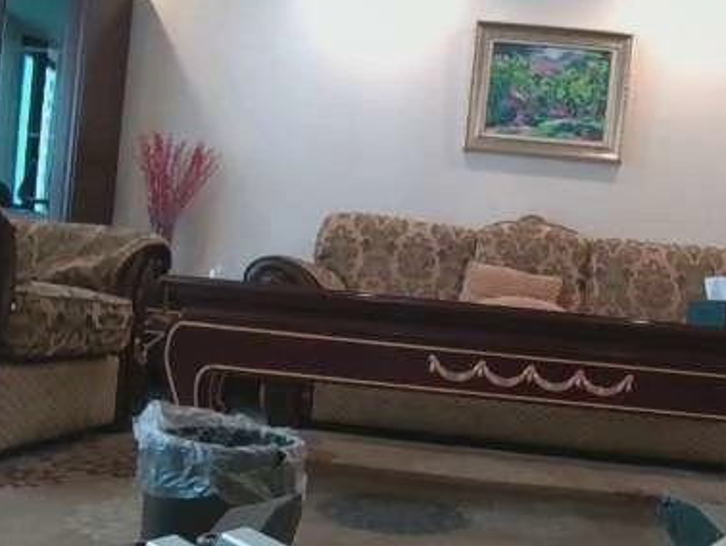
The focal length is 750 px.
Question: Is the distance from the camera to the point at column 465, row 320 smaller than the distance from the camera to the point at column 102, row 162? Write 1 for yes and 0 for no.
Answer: 1

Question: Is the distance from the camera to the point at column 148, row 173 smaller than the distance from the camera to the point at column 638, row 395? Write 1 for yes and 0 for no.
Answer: 0

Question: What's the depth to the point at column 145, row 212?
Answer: 4.12 metres.

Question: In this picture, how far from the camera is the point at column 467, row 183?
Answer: 3.85 metres.

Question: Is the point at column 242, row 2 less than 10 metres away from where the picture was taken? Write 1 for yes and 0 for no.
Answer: 1

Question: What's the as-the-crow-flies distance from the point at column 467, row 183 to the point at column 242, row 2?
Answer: 1.51 metres.

